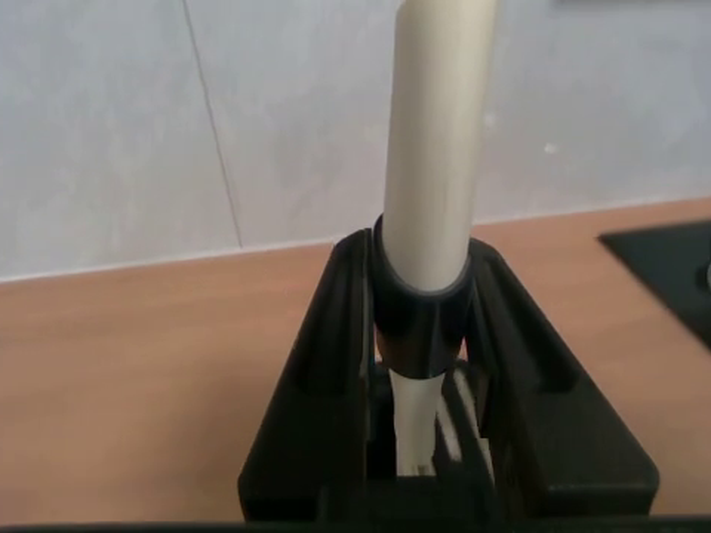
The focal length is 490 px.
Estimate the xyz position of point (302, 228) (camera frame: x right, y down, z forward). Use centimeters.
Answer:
(-7.4, -5.3, 68.5)

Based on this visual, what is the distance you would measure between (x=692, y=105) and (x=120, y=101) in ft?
2.449

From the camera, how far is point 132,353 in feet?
1.653

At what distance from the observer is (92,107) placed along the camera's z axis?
1.818 ft

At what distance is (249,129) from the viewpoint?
1.938 feet

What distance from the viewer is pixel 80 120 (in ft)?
1.842

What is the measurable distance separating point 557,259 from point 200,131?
1.593 ft

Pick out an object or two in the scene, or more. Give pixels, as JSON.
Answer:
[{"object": "cream-handled knife", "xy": [434, 133]}]

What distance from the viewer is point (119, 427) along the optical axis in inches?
17.12

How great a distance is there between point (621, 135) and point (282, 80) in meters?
0.472

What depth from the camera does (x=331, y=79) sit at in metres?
0.565

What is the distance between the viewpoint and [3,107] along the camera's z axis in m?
0.543

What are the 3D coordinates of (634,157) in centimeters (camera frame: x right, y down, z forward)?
(41.3, -16.1, 68.1)

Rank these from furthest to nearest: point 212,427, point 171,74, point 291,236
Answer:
point 291,236 > point 171,74 > point 212,427

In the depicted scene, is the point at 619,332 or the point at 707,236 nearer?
the point at 619,332

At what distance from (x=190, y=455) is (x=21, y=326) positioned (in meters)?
0.279

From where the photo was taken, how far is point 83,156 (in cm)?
58.7
